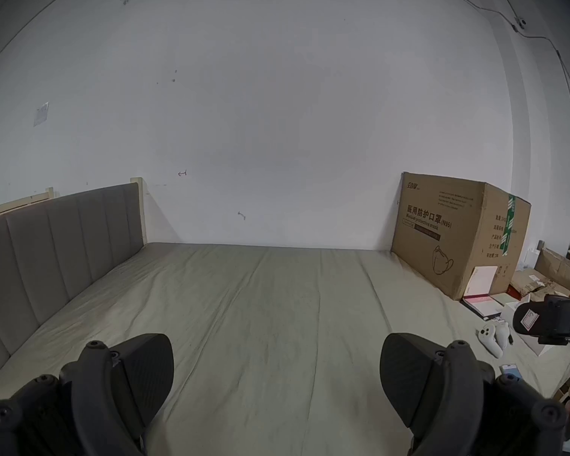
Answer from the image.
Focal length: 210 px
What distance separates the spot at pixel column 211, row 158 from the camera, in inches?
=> Approximately 40.9 inches.
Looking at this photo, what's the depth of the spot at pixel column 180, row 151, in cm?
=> Approximately 100.9 centimeters.
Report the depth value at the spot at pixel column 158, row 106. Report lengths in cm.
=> Approximately 92.7 centimeters.
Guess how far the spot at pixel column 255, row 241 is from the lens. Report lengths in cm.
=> Approximately 117.0 centimeters.
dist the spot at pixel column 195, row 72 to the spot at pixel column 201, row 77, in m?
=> Approximately 0.051 meters.
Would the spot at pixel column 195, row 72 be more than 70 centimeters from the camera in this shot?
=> Yep.
